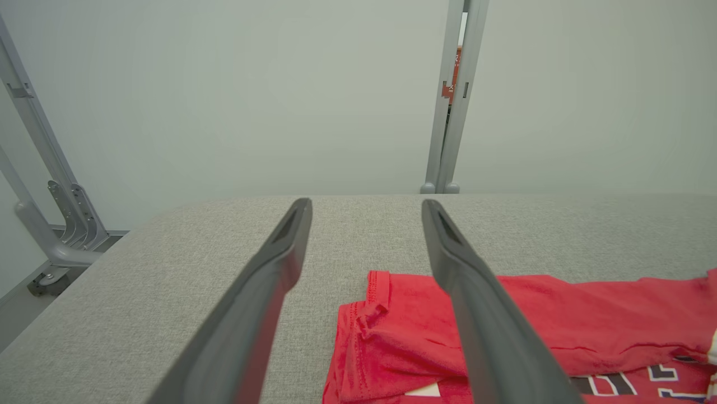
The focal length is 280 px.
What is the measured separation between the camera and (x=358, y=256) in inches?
11.98

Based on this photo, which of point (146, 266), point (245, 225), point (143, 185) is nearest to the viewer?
point (146, 266)

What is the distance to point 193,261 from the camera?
303 millimetres

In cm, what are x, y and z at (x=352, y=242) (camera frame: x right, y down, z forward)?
(-0.7, 5.8, 32.4)

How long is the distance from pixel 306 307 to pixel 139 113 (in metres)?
0.692

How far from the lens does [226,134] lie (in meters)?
0.674

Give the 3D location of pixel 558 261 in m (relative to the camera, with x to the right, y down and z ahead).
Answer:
(0.221, 0.075, 0.296)

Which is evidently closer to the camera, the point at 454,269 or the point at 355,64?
the point at 454,269

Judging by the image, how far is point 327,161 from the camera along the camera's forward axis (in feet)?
2.343

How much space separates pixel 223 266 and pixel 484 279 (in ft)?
0.956

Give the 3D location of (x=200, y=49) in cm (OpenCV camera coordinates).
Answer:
(-34.1, -31.2, 58.0)

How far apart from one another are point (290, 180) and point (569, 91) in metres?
0.722

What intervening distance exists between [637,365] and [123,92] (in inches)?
37.13

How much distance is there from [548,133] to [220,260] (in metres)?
0.774

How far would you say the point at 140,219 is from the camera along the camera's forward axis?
0.795 m

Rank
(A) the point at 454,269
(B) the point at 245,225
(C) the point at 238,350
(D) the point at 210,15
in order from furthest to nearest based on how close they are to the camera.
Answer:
1. (D) the point at 210,15
2. (B) the point at 245,225
3. (A) the point at 454,269
4. (C) the point at 238,350

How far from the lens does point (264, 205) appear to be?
0.412 meters

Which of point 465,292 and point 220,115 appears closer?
point 465,292

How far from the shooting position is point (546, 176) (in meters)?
0.744

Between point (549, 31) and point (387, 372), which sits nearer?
point (387, 372)

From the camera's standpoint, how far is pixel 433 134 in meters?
0.683

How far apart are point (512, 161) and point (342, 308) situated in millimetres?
671

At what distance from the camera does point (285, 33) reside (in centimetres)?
56.9
